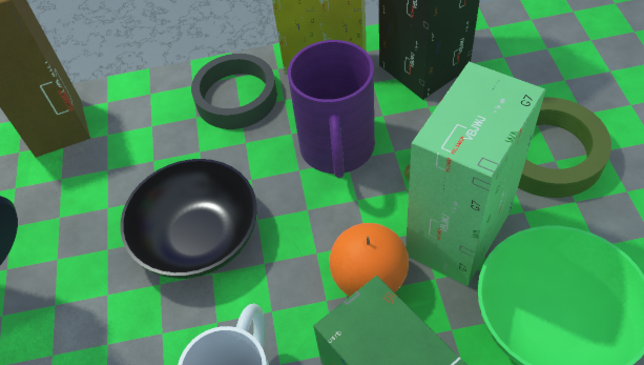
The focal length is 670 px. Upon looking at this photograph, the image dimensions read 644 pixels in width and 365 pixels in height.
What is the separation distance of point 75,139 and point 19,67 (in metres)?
0.116

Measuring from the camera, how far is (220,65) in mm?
772

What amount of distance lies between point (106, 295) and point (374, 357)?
283 mm

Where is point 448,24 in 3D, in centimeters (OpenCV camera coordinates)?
(12.7, -15.9, 67.8)

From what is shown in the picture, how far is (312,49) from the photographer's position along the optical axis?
2.140 feet

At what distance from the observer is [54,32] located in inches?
77.86

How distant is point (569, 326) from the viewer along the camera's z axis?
1.887ft

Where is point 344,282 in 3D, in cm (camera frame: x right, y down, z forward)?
(1.9, 8.6, 57.2)

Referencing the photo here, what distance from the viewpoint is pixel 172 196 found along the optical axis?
679 millimetres

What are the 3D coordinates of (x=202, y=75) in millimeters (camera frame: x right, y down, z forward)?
(-137, -122, 760)

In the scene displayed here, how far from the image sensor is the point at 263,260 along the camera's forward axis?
2.100 ft

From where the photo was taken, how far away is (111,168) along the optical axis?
2.365ft

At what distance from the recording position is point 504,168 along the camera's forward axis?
1.655 ft

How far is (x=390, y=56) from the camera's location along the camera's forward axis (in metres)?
0.747
